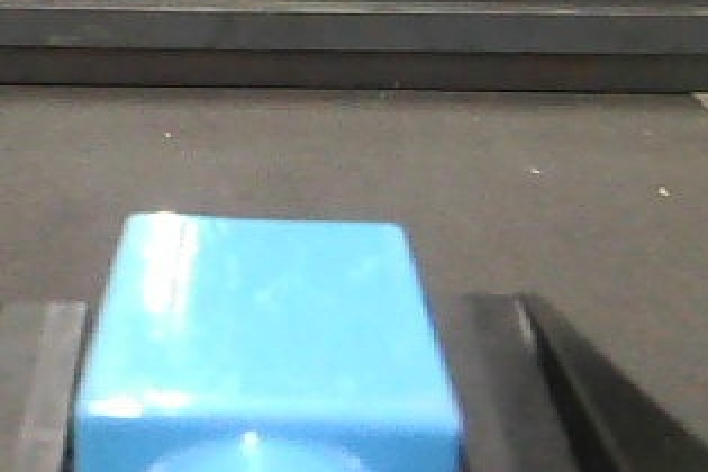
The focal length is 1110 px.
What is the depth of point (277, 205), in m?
0.809
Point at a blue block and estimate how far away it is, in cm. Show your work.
Pixel: (268, 423)
Endpoints: (75, 433), (459, 433)
Size in the image = 459 - 75 = 384 px
Physical size: about 2.9 cm
Depth = focal length * physical size / size in the image = 1110 * 2.9 / 384 = 8.4 cm
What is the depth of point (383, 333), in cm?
9.3
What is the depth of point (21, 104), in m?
0.994
